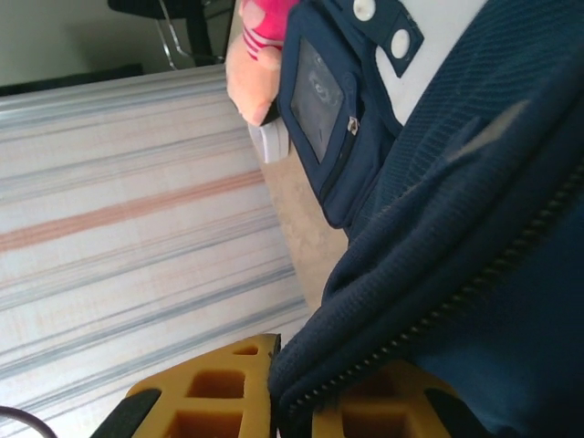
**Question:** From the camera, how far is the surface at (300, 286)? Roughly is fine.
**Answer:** 80cm

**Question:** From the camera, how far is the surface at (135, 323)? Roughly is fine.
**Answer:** 70cm

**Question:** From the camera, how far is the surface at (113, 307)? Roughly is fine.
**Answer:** 70cm

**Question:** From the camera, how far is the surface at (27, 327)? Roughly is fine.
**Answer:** 65cm

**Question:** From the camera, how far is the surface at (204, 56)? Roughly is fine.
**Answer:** 263cm

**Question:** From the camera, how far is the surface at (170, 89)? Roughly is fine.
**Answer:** 79cm

